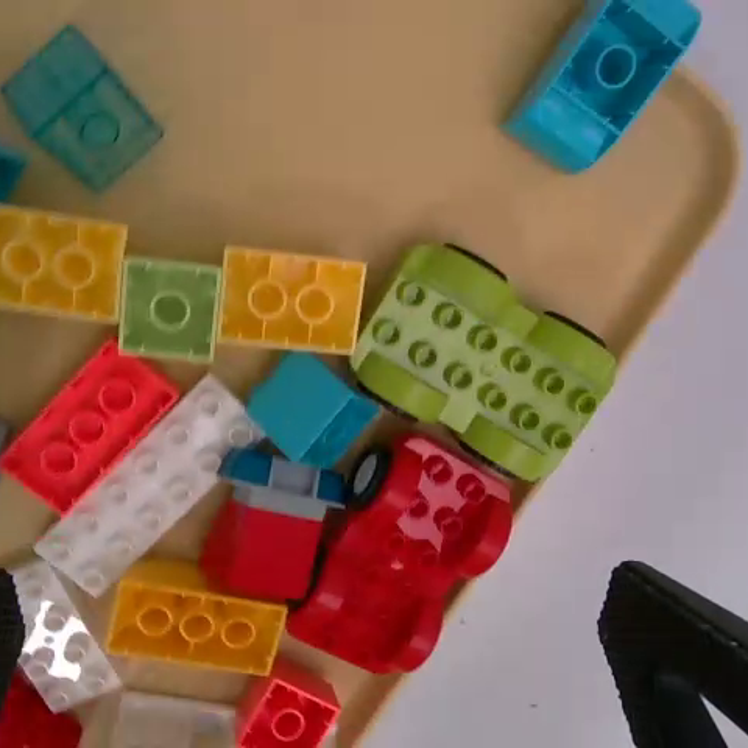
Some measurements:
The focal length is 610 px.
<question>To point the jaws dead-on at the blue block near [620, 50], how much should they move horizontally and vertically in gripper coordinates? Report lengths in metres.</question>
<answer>0.099 to the right, 0.083 up</answer>
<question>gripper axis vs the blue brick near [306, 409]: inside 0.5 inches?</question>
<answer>No</answer>
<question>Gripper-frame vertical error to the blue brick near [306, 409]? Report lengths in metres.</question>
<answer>0.032 down</answer>
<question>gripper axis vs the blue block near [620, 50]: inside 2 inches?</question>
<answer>No</answer>
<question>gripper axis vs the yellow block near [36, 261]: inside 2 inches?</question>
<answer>No</answer>
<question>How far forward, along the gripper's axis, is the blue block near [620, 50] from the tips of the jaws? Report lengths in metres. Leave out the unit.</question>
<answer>0.151</answer>
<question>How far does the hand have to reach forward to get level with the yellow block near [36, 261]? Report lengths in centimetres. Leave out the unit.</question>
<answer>12.2</answer>
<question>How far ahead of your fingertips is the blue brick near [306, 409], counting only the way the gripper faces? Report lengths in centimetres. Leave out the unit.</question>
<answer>12.0</answer>
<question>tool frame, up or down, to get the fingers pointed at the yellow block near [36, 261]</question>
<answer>up</answer>
